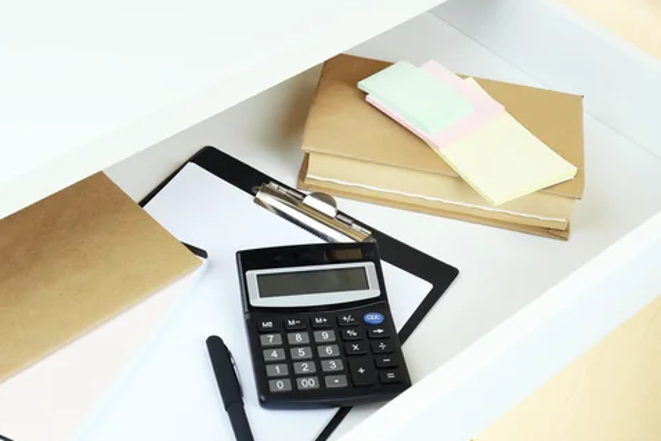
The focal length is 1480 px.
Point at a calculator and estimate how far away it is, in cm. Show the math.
Location: (320, 325)
Opposite edges: (271, 248), (368, 401)
Size in pixels = sqrt((368 - 271)^2 + (401 - 248)^2) = 181 px
Physical size: about 12.8 cm
Depth = focal length * physical size / size in pixels = 1480 * 12.8 / 181 = 104.7 cm
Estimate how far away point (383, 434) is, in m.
0.894
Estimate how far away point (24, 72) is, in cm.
93.8
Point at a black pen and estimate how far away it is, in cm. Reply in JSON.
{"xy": [235, 409], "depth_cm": 99.4}
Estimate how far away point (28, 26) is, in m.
0.972
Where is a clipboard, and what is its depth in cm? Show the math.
Location: (325, 230)
Opposite edges: (206, 147), (425, 315)
Size in pixels = sqrt((425 - 206)^2 + (315 - 147)^2) = 276 px
Physical size: about 21.0 cm
Depth = focal length * physical size / size in pixels = 1480 * 21.0 / 276 = 112.6 cm
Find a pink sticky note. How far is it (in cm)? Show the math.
Location: (461, 126)
Opposite edges: (371, 104), (501, 104)
Size in pixels = 501 - 371 = 130 px
Physical size: about 10.3 cm
Depth = focal length * physical size / size in pixels = 1480 * 10.3 / 130 = 117.3 cm
